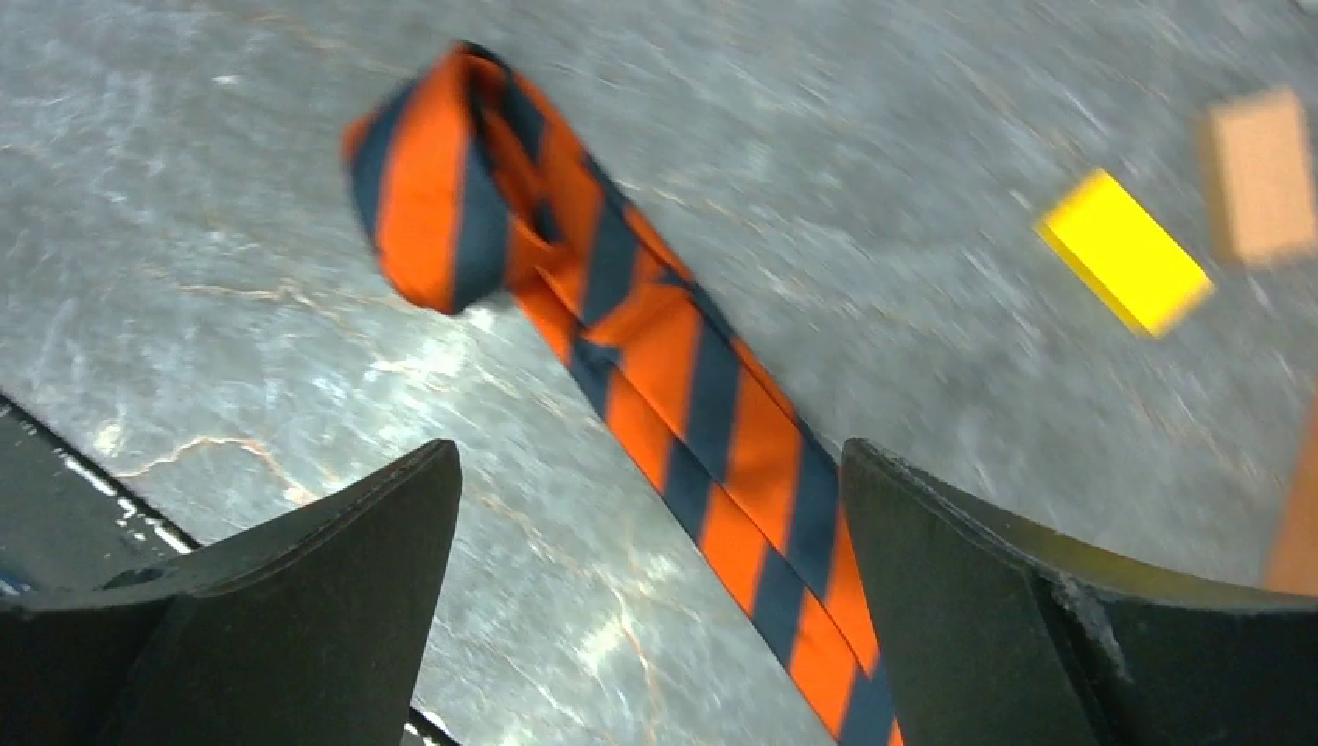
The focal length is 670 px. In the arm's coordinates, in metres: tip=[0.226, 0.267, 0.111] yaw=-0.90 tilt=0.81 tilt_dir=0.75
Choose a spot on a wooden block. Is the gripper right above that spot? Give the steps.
Wooden block: at (1256, 170)
Going straight down, the gripper lands at: (671, 403)
Error right in the image ≈ 0.189 m
Error up in the image ≈ 0.077 m
Image right, in the arm's axes = (cos(yaw), sin(yaw)) = (cos(-0.90), sin(-0.90)) = (0.622, -0.783)
Image up, in the arm's axes = (-sin(yaw), cos(yaw)) = (0.783, 0.622)
Move = error right × image right + error up × image up = 0.189 × (0.622, -0.783) + 0.077 × (0.783, 0.622) = (0.178, -0.100) m
New position = tip + move = (0.226, 0.267) + (0.178, -0.100) = (0.404, 0.167) m
Distance to move = √(0.178² + (-0.100)²) = 0.204 m
Lined up (within 0.02 m)? 0.204 ≥ 0.02, so no
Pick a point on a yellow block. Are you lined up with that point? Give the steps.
Yellow block: at (1101, 232)
Going straight down, the gripper lands at: (671, 403)
Error right in the image ≈ 0.142 m
Error up in the image ≈ 0.058 m
Image right, in the arm's axes = (cos(yaw), sin(yaw)) = (cos(-0.90), sin(-0.90)) = (0.622, -0.783)
Image up, in the arm's axes = (-sin(yaw), cos(yaw)) = (0.783, 0.622)
Move = error right × image right + error up × image up = 0.142 × (0.622, -0.783) + 0.058 × (0.783, 0.622) = (0.134, -0.075) m
New position = tip + move = (0.226, 0.267) + (0.134, -0.075) = (0.360, 0.192) m
Distance to move = √(0.134² + (-0.075)²) = 0.154 m
Lined up (within 0.02 m)? 0.154 ≥ 0.02, so no
